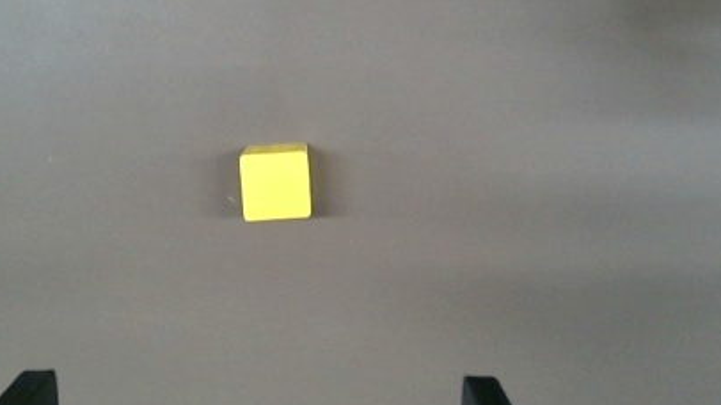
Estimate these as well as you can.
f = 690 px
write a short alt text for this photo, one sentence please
a yellow block sits alone on a plain grey surface, with two dark gripper tips at the bottom edge.

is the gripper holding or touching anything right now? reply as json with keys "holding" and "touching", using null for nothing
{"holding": null, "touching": null}

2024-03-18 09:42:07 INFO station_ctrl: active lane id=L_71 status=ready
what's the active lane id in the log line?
L_71

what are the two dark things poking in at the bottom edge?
the gripper's fingertips

How distant is the block located at (274, 182) from the gripper fingertips, in cm? Just the number.
33.8

